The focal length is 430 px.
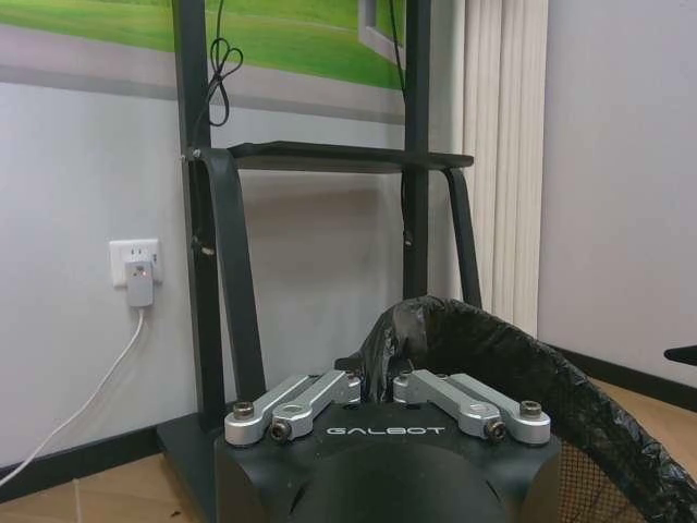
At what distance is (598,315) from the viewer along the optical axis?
3.947ft

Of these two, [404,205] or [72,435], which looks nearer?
[72,435]

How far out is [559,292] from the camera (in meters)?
1.287

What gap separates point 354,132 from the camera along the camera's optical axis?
104.7cm

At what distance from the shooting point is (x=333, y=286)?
1.072m

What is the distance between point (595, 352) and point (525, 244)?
14.39 inches

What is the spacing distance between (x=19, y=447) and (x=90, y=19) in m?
0.745

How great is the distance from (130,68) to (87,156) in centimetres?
17.5

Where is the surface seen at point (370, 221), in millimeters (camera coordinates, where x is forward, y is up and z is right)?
(1110, 121, 55)

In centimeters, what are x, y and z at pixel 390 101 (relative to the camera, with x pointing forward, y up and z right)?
(109.7, 42.7, 10.4)

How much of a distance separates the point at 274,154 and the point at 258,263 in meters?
0.371

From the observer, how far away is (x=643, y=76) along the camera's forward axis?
1.052m

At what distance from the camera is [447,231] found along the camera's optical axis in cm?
109.7

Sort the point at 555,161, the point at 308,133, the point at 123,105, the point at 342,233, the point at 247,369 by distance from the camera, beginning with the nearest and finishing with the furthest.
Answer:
1. the point at 247,369
2. the point at 123,105
3. the point at 308,133
4. the point at 342,233
5. the point at 555,161

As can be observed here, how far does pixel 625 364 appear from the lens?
115.9 cm

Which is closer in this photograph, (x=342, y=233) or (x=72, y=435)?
(x=72, y=435)

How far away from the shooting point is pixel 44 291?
734 mm

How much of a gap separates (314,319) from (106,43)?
2.266ft

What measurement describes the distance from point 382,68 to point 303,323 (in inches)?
26.06

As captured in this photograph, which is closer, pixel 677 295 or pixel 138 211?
pixel 138 211

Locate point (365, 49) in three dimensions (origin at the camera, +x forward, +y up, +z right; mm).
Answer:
(1033, 529, 38)

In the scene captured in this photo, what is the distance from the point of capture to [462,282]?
0.935 m

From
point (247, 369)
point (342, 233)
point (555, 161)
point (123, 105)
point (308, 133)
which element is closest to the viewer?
point (247, 369)
